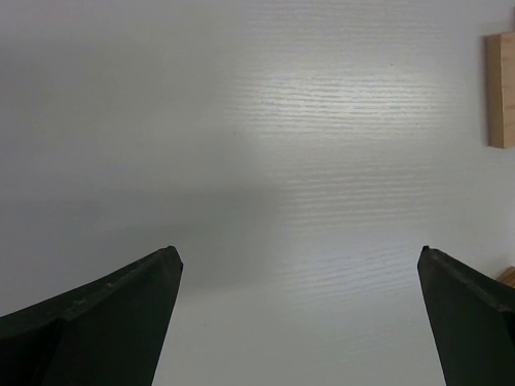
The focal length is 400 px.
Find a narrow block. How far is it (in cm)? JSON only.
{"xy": [509, 48], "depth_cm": 25.9}
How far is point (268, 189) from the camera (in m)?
0.248
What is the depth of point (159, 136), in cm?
22.2
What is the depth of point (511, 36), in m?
0.258
